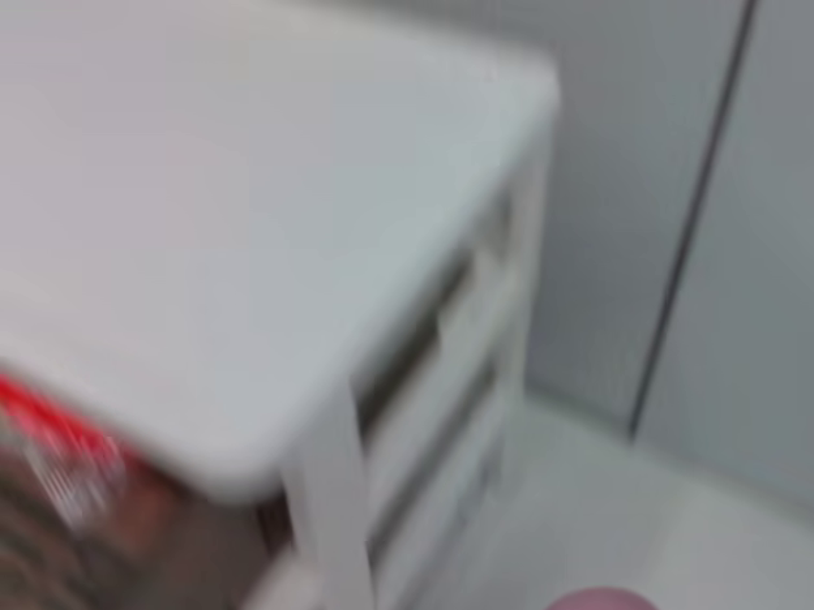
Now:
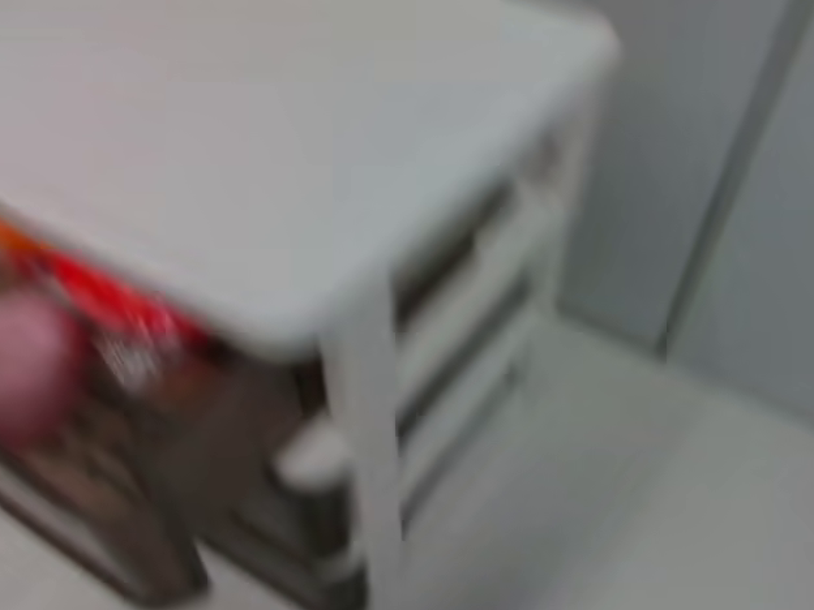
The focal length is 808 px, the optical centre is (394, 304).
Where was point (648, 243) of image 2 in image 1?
[616, 321]
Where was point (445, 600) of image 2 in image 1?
out of view
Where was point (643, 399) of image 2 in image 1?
[619, 479]
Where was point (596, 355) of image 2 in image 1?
[569, 434]
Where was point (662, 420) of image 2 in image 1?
[638, 501]
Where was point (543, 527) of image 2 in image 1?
out of view
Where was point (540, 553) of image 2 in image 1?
out of view
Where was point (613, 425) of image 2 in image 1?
[590, 508]
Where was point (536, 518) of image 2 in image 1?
out of view
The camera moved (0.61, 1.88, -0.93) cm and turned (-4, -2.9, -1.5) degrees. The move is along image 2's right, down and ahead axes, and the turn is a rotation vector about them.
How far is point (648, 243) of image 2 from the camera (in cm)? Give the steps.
In image 1: (616, 321)
Lens distortion: small
With the camera's turn undone = (616, 321) rotated by (4, 2.9, 1.5) degrees = (661, 271)
Parallax in y = 271 - 243 = 28 px
Pixels from centre = 271 - 304 = -33 px
Depth = (focal length * move down - pixels from centre * move ahead) / parallax = (808 * 1.88 - (-33) * (-0.93)) / 28 = (1519.04 - 30.69) / 28 = 1488.35 / 28 = 53.2 cm
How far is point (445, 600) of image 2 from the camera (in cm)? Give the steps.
In image 1: out of view, so can't triangulate
Depth by eye ≈ 46.2 cm
